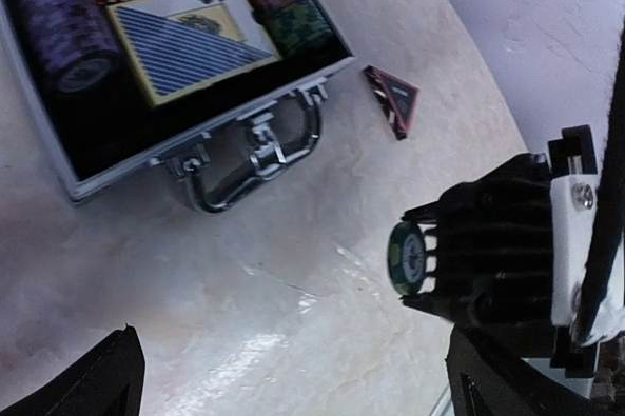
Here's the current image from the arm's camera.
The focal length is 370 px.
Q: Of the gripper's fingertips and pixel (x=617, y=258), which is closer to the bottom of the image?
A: The gripper's fingertips
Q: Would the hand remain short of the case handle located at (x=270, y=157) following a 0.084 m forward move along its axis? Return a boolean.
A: True
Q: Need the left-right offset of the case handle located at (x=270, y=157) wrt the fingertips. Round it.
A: Left by 0.01 m
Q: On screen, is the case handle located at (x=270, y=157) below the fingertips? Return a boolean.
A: False
